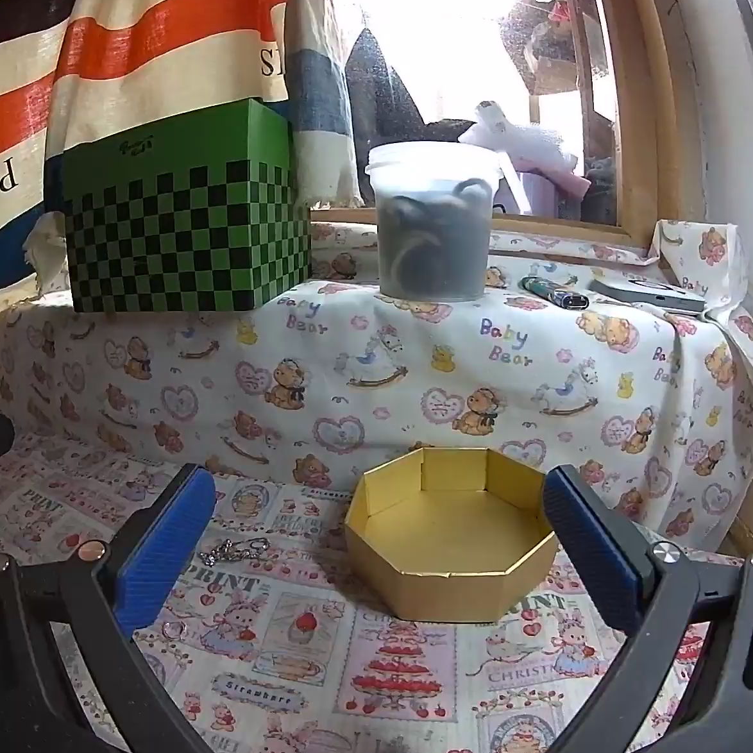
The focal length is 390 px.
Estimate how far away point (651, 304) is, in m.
0.244
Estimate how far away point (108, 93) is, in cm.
27.4
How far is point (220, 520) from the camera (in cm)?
24.7
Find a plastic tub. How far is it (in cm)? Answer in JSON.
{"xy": [435, 192], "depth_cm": 23.4}
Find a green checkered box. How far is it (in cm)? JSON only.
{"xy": [181, 215], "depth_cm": 21.7}
